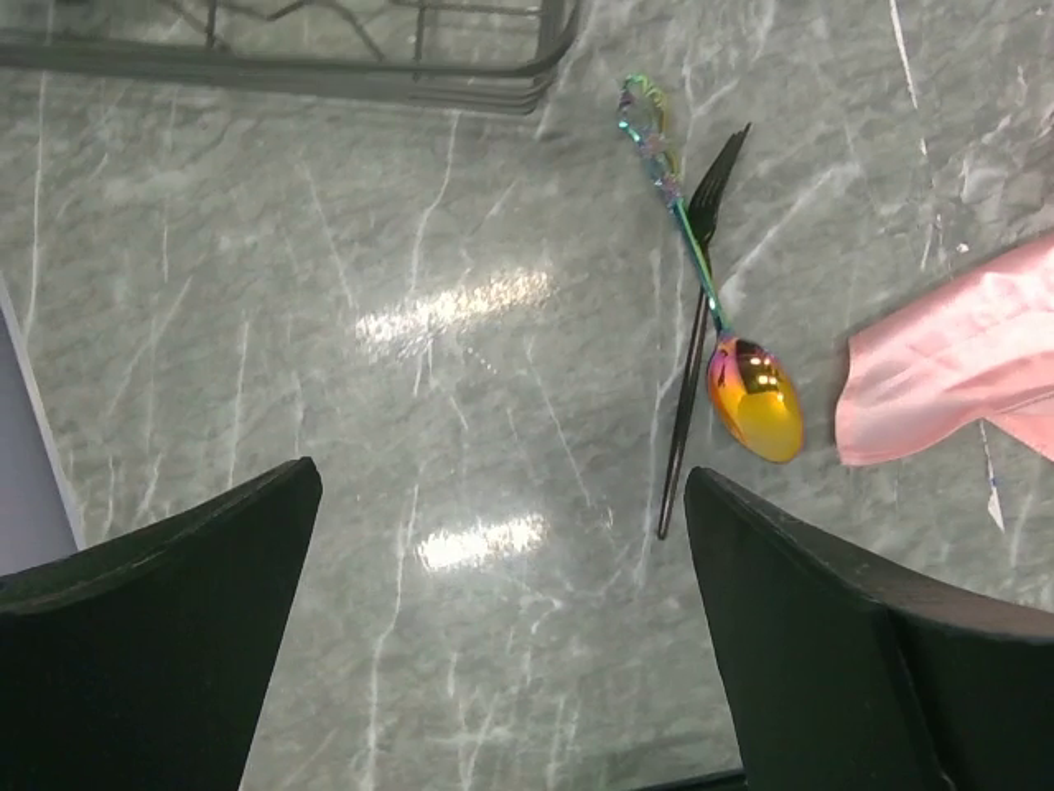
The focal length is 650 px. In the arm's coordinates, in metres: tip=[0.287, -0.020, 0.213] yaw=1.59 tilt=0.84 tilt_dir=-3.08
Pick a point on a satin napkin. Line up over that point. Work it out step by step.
Satin napkin: at (964, 355)
Going straight down, the gripper lands at: (532, 416)
Offset right in the image: about 0.227 m
Offset up in the image: about 0.037 m
Image right, in the arm's axes = (cos(yaw), sin(yaw)) = (cos(1.59), sin(1.59)) = (-0.019, 1.000)
Image up, in the arm's axes = (-sin(yaw), cos(yaw)) = (-1.000, -0.019)
Move = offset right * image right + offset up * image up = 0.227 * (-0.019, 1.000) + 0.037 * (-1.000, -0.019) = (-0.041, 0.226) m
Goal = tip + move = (0.287, -0.020) + (-0.041, 0.226) = (0.246, 0.206) m
Length of the move = sqrt((-0.041)^2 + 0.226^2) = 0.230 m
Lined up to begin with (within 0.02 m)? 0.230 >= 0.02, so no
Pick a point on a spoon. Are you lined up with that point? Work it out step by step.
Spoon: at (748, 383)
Going straight down, the gripper lands at: (532, 416)
Offset right in the image: about 0.108 m
Offset up in the image: about 0.020 m
Image right, in the arm's axes = (cos(yaw), sin(yaw)) = (cos(1.59), sin(1.59)) = (-0.019, 1.000)
Image up, in the arm's axes = (-sin(yaw), cos(yaw)) = (-1.000, -0.019)
Move = offset right * image right + offset up * image up = 0.108 * (-0.019, 1.000) + 0.020 * (-1.000, -0.019) = (-0.022, 0.108) m
Goal = tip + move = (0.287, -0.020) + (-0.022, 0.108) = (0.265, 0.088) m
Length of the move = sqrt((-0.022)^2 + 0.108^2) = 0.110 m
Lined up (within 0.02 m)? 0.110 >= 0.02, so no
